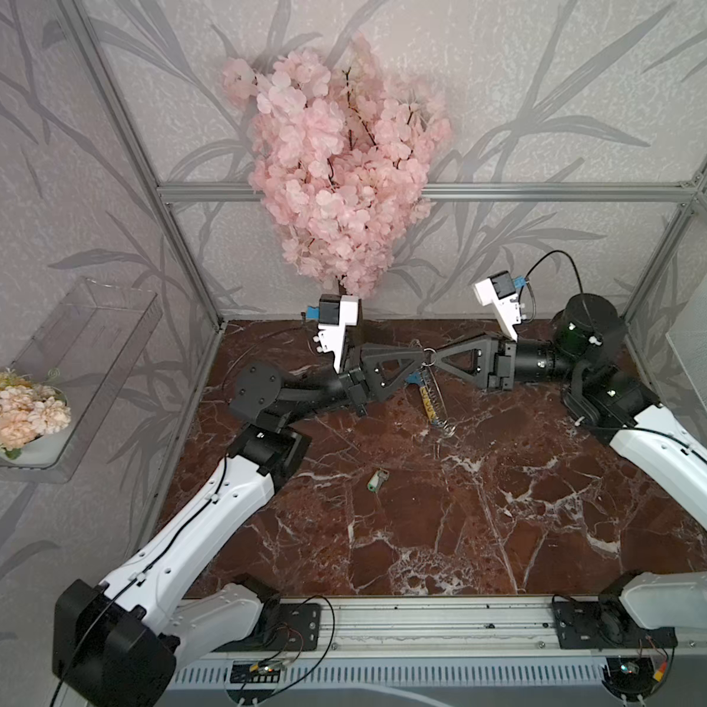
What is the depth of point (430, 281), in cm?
118.4
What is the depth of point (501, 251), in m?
1.117
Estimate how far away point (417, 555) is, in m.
0.831
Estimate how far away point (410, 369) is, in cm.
55.5
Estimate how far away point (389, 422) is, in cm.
102.1
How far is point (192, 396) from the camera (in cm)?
112.3
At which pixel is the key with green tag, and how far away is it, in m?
(379, 476), 0.928 m
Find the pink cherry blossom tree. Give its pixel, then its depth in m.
(341, 179), 0.763 m
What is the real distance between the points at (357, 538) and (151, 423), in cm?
54.0
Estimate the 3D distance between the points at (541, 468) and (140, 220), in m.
1.021
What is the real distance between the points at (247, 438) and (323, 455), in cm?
43.9
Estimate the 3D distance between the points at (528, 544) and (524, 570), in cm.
4.9
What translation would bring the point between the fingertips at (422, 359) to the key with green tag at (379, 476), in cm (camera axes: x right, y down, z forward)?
-7.6, 25.6, 37.2
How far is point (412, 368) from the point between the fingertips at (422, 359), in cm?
1.8
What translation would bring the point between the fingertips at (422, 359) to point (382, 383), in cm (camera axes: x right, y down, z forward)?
-5.2, 3.2, -0.1
